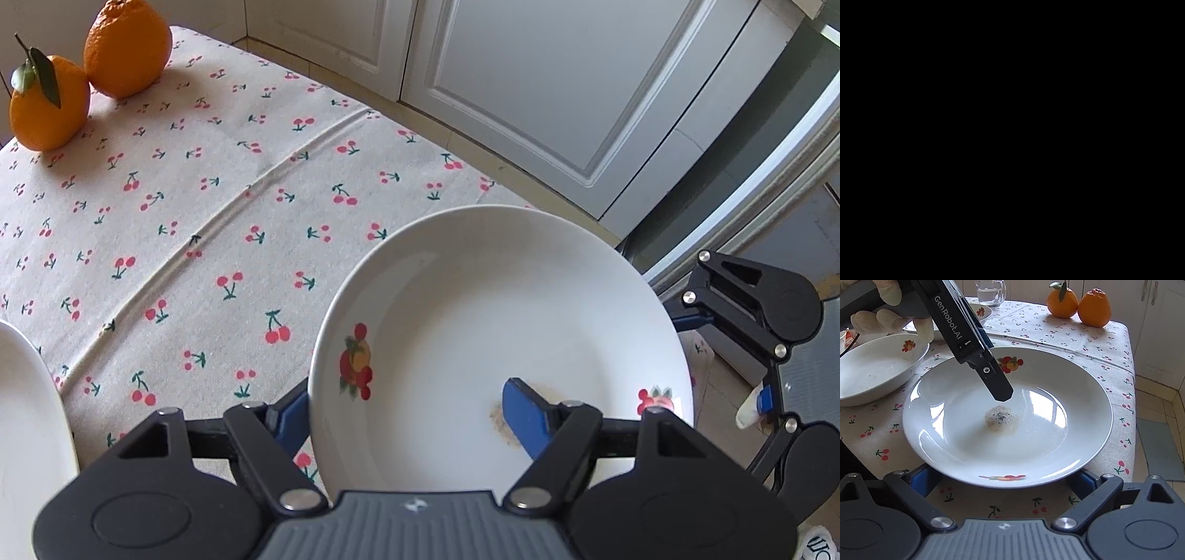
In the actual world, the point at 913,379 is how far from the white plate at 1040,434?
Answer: about 18.0 cm
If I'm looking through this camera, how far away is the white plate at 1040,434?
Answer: about 16.2 cm
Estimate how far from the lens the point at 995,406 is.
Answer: about 18.1 cm
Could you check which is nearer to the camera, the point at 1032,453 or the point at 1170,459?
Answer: the point at 1032,453
